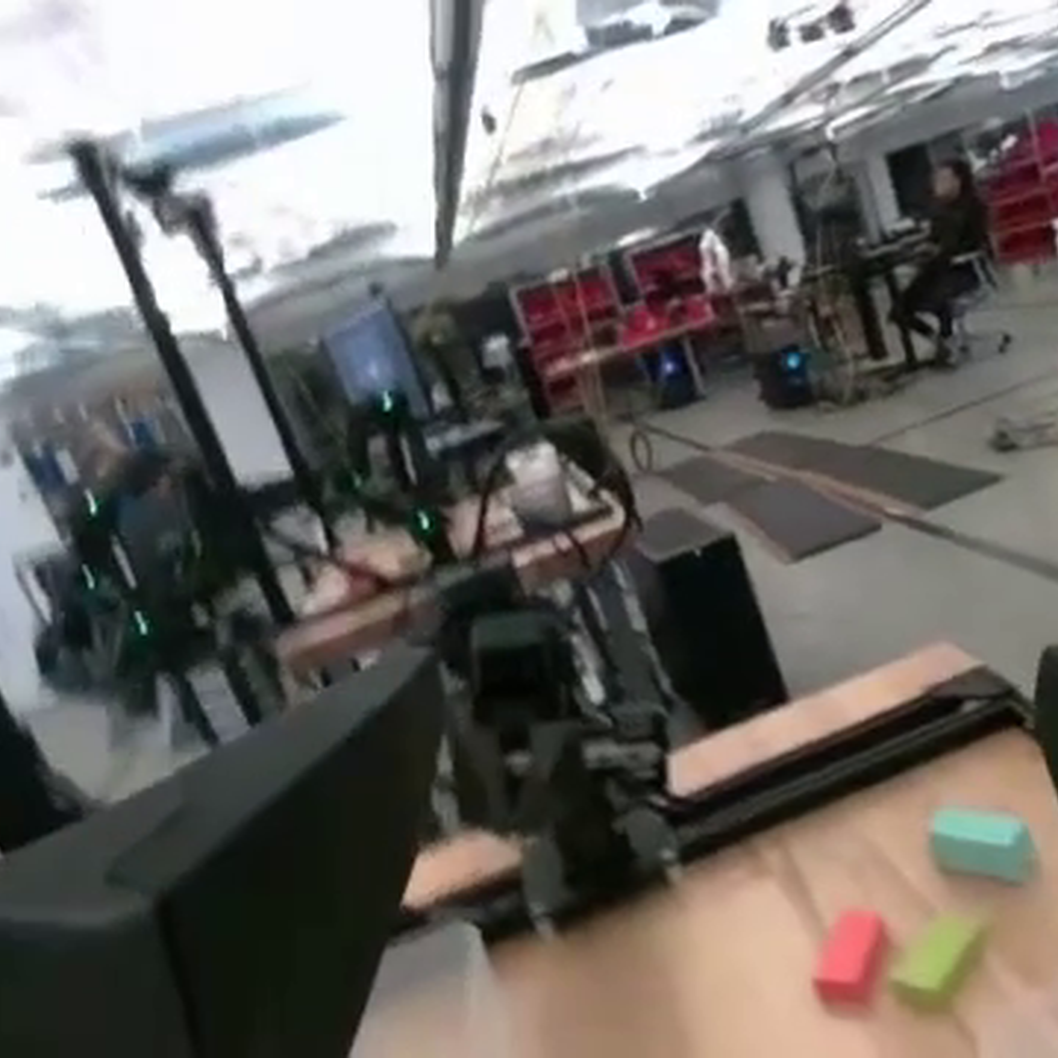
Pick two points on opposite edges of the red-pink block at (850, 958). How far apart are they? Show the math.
Real size ≈ 6.3 cm
Opposite edges: (836, 1004), (866, 912)
Size in pixels = √((866 − 836)² + (1004 − 912)²) = 97 px
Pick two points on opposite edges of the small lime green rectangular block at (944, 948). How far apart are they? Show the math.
Real size ≈ 6.4 cm
Opposite edges: (908, 1003), (965, 918)
Size in pixels = √((965 − 908)² + (1003 − 918)²) = 102 px
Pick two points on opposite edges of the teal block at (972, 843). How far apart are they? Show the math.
Real size ≈ 6.4 cm
Opposite edges: (933, 838), (1032, 852)
Size in pixels = √((1032 − 933)² + (852 − 838)²) = 100 px
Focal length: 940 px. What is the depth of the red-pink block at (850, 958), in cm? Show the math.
Depth = focal length × real size / size in pixels = 940 × 6.3 / 97 = 61.1 cm
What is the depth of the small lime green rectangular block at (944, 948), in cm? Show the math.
Depth = focal length × real size / size in pixels = 940 × 6.4 / 102 = 59.0 cm
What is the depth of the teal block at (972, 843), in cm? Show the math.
Depth = focal length × real size / size in pixels = 940 × 6.4 / 100 = 60.2 cm
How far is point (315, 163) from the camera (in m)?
4.716
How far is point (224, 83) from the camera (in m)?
4.229
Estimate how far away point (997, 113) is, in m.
5.328
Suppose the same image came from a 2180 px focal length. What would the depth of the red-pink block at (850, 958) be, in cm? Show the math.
Depth = focal length × real size / size in pixels = 2180 × 6.3 / 97 = 141.6 cm
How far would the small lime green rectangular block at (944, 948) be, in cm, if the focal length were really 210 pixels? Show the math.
Depth = focal length × real size / size in pixels = 210 × 6.4 / 102 = 13.2 cm
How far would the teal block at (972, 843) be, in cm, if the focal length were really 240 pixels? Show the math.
Depth = focal length × real size / size in pixels = 240 × 6.4 / 100 = 15.4 cm
